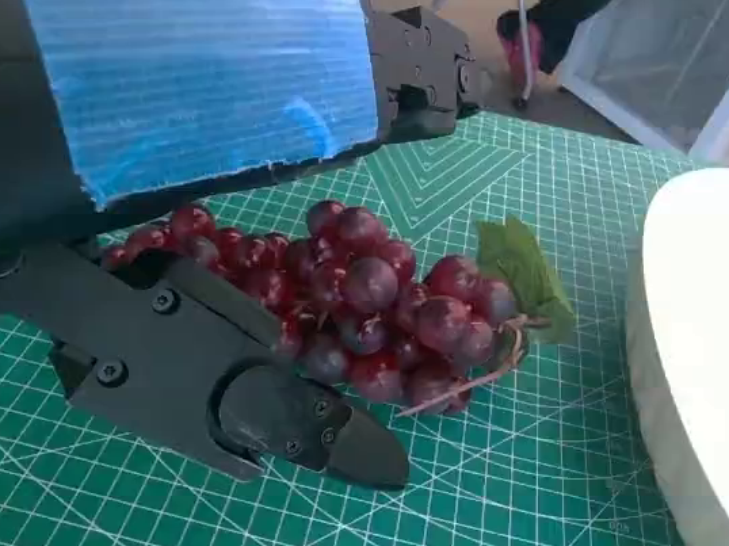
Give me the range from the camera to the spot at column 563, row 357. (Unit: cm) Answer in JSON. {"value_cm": 23.8}
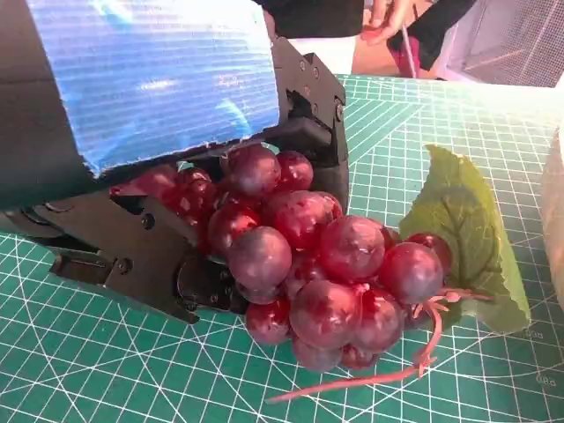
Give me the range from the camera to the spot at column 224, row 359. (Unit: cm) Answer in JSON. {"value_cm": 13.5}
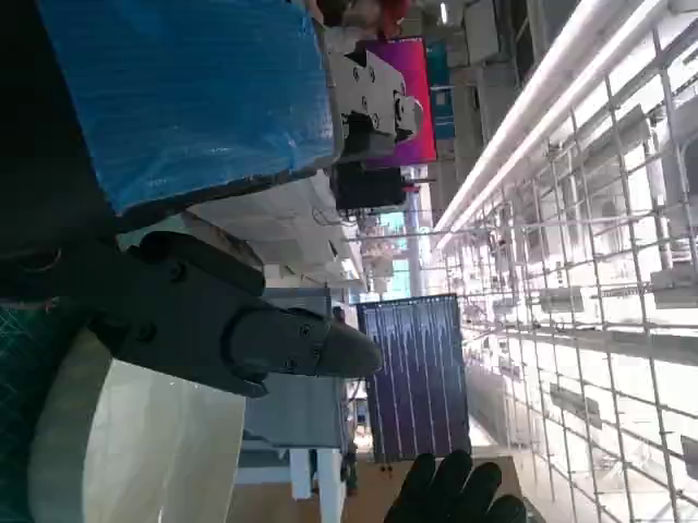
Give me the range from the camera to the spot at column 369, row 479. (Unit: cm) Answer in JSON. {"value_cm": 232.2}
